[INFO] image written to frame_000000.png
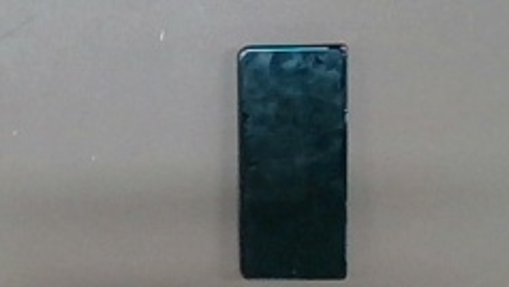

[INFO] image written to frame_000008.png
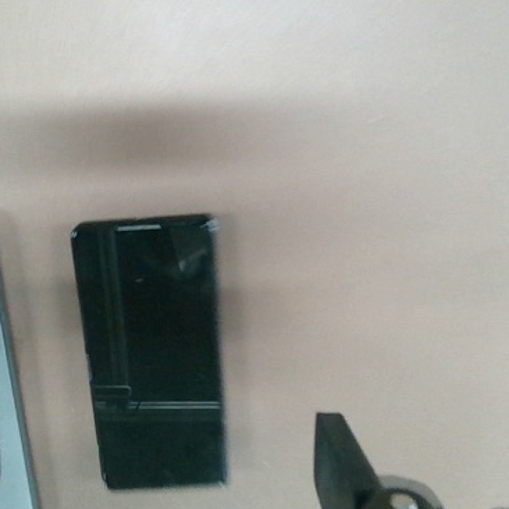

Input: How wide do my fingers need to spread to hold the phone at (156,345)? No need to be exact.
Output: approximately 68mm
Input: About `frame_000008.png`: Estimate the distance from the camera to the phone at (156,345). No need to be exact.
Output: approximately 282mm
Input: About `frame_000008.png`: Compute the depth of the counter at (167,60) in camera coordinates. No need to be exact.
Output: approximately 249mm
